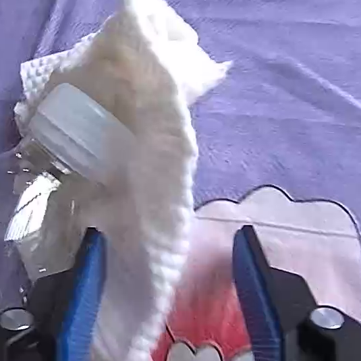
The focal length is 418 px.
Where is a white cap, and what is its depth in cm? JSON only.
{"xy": [79, 127], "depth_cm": 11.2}
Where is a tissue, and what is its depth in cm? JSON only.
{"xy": [160, 154], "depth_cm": 10.0}
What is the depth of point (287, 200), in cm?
13.0
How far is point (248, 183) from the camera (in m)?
0.136
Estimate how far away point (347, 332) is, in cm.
7.0
